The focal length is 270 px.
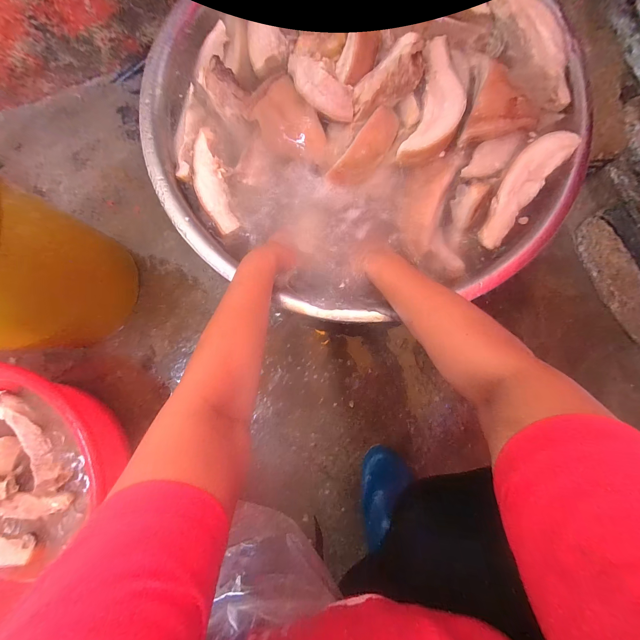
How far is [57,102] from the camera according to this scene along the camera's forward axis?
622 mm

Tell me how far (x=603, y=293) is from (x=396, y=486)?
56.9cm

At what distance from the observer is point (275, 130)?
43.1 centimetres

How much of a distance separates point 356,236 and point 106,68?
731 millimetres

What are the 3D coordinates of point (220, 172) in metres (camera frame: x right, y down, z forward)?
(-0.157, -0.231, 0.430)

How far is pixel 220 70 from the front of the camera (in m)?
0.411

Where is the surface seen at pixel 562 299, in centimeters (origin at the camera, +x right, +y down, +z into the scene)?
(46.8, -3.9, 52.8)

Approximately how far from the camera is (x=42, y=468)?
51.0 cm

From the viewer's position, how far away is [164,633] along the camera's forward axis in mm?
127

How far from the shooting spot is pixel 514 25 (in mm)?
407

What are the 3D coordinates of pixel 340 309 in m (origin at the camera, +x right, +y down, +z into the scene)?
(0.028, -0.014, 0.373)

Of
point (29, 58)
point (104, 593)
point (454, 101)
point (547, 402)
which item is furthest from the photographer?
point (29, 58)

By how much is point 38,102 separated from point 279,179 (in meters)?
0.667

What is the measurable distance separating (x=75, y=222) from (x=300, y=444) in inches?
21.20

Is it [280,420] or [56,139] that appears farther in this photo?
[56,139]

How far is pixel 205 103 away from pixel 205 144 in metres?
0.079

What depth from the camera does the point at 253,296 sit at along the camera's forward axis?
0.991ft

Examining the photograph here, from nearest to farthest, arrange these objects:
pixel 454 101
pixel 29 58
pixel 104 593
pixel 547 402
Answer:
1. pixel 104 593
2. pixel 547 402
3. pixel 454 101
4. pixel 29 58

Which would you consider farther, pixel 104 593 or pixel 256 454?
pixel 256 454

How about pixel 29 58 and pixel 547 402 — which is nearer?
pixel 547 402

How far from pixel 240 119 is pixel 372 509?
695mm

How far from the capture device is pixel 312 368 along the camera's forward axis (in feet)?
1.820

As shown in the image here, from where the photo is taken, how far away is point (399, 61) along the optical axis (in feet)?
1.259
